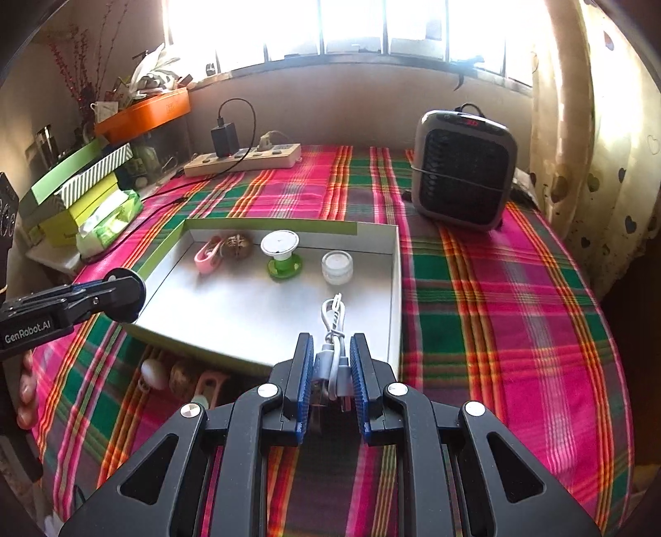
Under 2 inches from the camera, the spot at pixel (x=298, y=401)?
nope

How far off is the pink clip located at (x=209, y=386) from the grey heater located at (x=465, y=178) in inches? Reply in plain English.
About 11.7 inches, straight-line.

Work out whether the spot at pixel (x=516, y=223) or the grey heater located at (x=465, y=178) is the more distant one. Reply in plain English.
The spot at pixel (x=516, y=223), by depth.

what is distance of the walnut located at (x=182, y=374) to the camera
(in inches) Reply in plain English.
5.5 inches from the camera.

How far off is the pink clip located at (x=209, y=386) from whoever took this picture in inches? Reply in plain English.
Close to 5.7 inches.

What depth would a depth sensor at the camera report for the power strip located at (x=248, y=162) in inches? Reply in plain English.
Maybe 16.9 inches.

